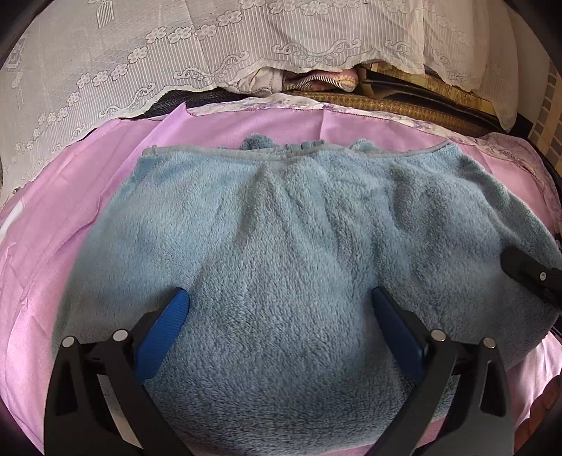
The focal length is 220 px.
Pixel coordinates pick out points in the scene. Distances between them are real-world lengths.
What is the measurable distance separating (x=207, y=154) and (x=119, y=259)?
9.7cm

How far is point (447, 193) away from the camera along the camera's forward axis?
0.117 metres

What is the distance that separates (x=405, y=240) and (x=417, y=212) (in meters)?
0.024

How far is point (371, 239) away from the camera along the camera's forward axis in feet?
0.361

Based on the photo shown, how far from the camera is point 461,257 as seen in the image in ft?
0.309

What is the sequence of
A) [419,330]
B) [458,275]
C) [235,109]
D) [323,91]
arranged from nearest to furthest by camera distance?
[419,330], [458,275], [235,109], [323,91]

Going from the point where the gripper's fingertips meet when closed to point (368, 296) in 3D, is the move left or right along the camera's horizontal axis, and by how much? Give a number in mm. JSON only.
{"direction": "right", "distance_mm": 45}

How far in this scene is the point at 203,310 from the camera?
9.7 cm

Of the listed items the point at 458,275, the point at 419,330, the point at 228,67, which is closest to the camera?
the point at 419,330

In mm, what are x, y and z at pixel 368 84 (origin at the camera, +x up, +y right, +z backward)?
(315, 194, -357)

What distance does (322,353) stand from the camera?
8.1 cm

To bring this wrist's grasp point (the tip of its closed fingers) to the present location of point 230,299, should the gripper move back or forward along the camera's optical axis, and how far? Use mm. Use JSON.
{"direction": "back", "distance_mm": 33}

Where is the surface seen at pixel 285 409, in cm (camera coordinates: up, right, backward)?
(-7.6, 0.3, -6.8)

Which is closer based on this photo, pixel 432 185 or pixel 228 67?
pixel 432 185

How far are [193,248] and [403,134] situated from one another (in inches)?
10.70

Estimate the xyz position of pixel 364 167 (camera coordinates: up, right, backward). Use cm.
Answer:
(4.4, 6.0, -13.9)

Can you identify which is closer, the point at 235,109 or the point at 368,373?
the point at 368,373

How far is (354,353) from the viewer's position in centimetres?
8.1

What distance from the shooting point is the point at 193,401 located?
0.069 metres

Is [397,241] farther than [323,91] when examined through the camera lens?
No

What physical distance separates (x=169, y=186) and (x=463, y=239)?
200mm

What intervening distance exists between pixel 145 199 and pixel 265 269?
0.332 feet

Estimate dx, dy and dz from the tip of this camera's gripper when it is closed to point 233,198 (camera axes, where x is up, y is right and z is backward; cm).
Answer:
(5.5, -2.8, -0.1)

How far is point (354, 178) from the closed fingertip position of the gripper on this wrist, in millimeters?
84

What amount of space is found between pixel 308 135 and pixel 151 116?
1.290ft

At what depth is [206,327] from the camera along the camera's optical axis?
0.302 ft

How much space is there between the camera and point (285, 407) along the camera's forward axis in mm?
68
